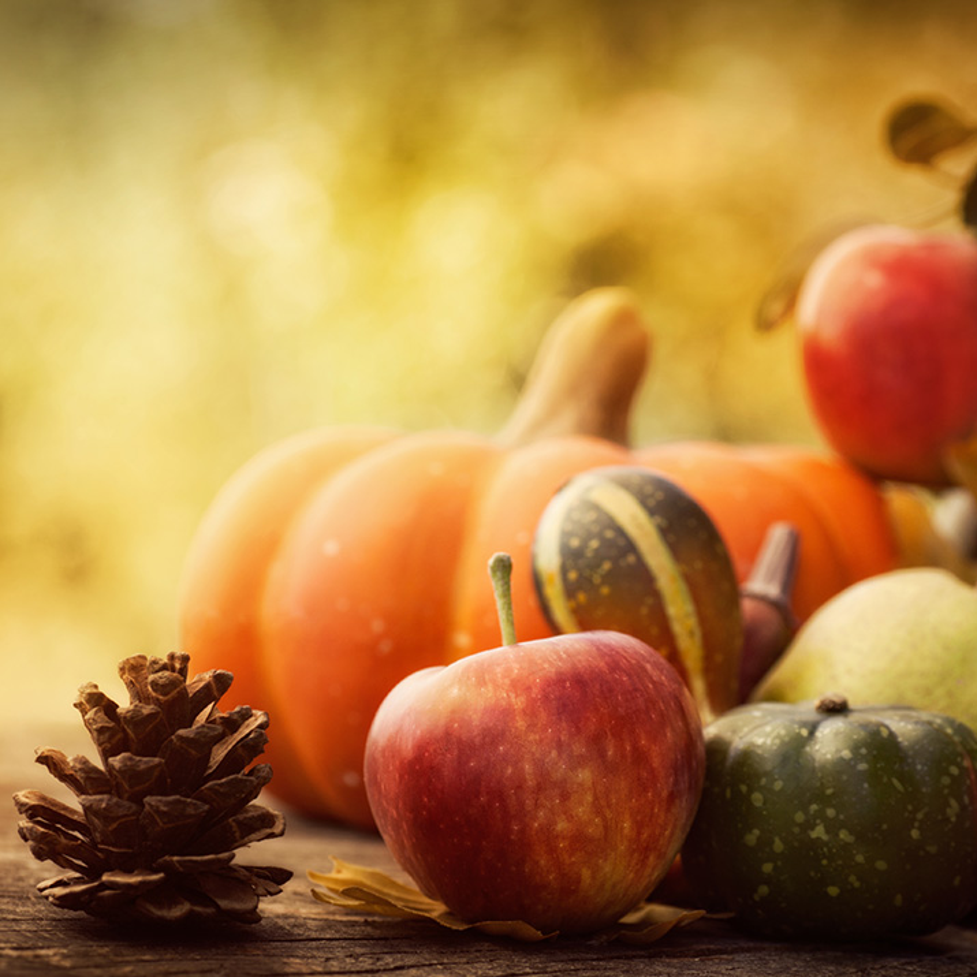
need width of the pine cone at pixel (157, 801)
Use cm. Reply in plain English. The span of the pine cone at pixel (157, 801) from edge to edge is 5 cm.
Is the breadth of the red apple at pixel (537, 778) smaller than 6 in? Yep.
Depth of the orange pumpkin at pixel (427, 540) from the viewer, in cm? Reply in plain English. The distance from the camera to the orange pumpkin at pixel (427, 540) is 56 cm.
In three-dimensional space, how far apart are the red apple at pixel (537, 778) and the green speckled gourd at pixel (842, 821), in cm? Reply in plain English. As the crow flies, the red apple at pixel (537, 778) to the green speckled gourd at pixel (842, 821) is 7 cm.
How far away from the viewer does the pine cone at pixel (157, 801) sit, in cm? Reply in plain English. The pine cone at pixel (157, 801) has a depth from the camera of 39 cm.
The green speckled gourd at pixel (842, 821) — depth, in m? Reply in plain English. From where the picture was taken, the green speckled gourd at pixel (842, 821) is about 0.43 m away.
